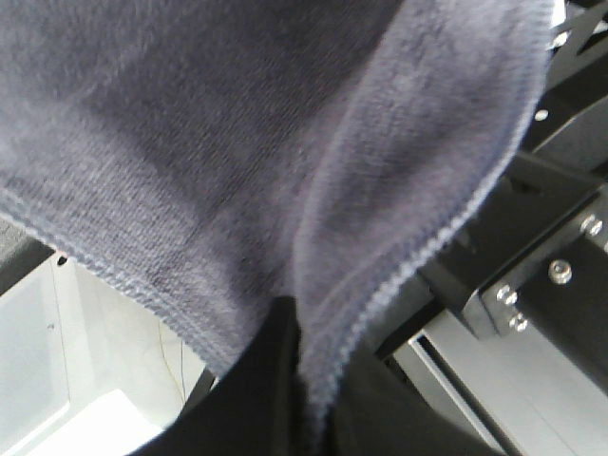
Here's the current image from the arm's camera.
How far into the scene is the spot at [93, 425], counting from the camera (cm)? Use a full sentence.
The range from the camera to the spot at [93, 425] is 68.9cm.

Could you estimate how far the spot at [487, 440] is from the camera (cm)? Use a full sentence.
The spot at [487, 440] lies at roughly 31.8cm from the camera.

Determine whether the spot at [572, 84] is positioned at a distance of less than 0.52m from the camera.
Yes

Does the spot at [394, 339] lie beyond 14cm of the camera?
Yes

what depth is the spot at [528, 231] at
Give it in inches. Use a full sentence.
From the lens, the spot at [528, 231] is about 8.3in away.

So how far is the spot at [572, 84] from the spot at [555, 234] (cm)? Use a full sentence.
The straight-line distance between the spot at [572, 84] and the spot at [555, 234] is 12.5cm.

